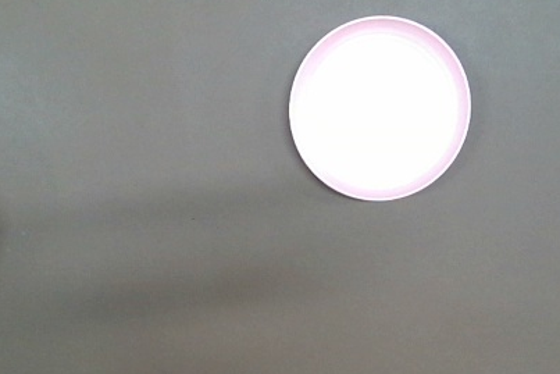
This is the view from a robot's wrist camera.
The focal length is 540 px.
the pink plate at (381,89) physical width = 8 in
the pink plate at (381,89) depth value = 23 in
